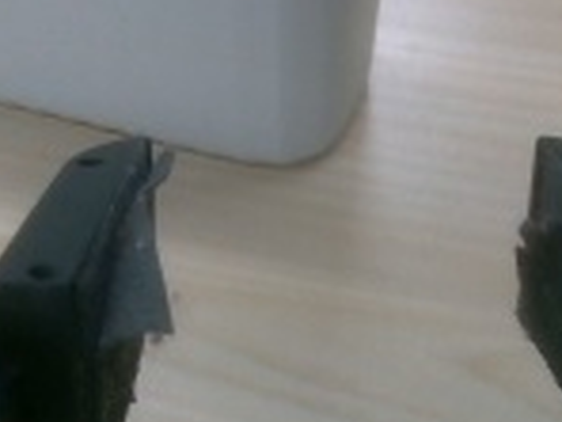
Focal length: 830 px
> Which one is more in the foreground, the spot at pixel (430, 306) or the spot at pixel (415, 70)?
the spot at pixel (430, 306)
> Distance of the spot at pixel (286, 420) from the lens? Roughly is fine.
~19 centimeters
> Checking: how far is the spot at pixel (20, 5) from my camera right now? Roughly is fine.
~21 centimeters
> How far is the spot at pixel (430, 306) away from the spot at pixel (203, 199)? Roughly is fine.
~7 centimeters
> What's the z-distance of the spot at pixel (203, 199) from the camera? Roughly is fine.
~23 centimeters
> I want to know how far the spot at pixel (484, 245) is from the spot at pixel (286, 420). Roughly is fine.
~7 centimeters
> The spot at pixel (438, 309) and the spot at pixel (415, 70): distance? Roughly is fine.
~9 centimeters
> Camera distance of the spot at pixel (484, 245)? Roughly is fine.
~22 centimeters
